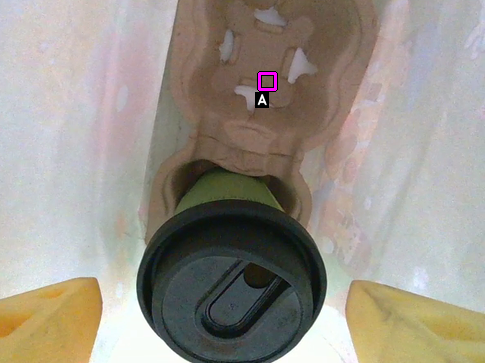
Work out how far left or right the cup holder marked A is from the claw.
Right by 28mm.
